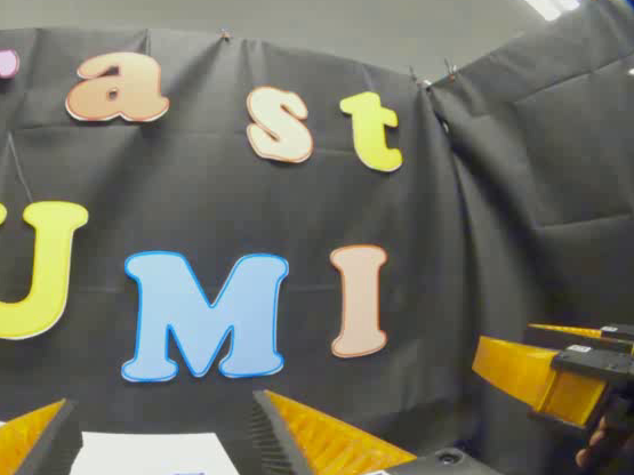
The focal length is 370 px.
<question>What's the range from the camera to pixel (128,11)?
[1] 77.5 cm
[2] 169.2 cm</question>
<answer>[2] 169.2 cm</answer>
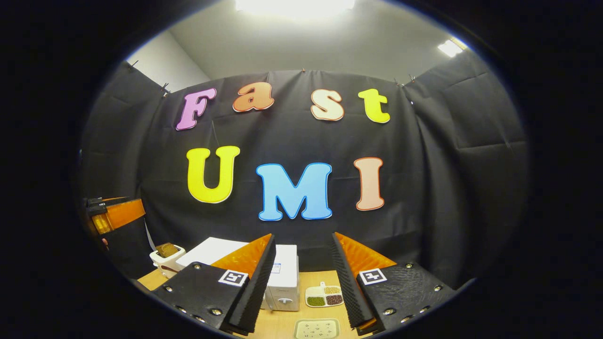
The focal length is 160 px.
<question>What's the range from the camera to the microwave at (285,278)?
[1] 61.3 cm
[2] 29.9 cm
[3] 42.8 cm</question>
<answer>[2] 29.9 cm</answer>
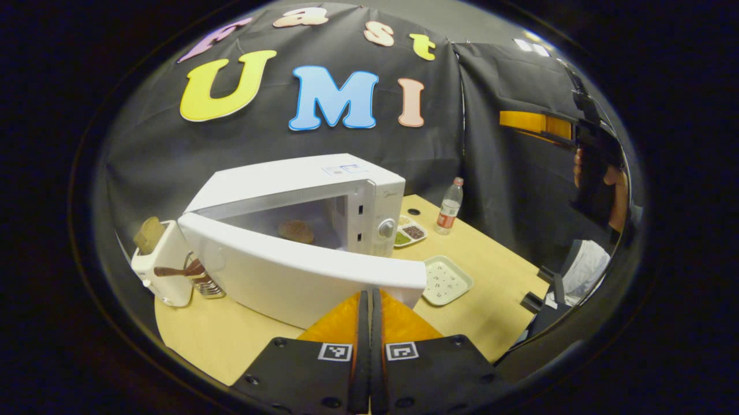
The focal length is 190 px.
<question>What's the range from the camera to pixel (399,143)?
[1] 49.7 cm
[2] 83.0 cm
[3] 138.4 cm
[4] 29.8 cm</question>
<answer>[2] 83.0 cm</answer>
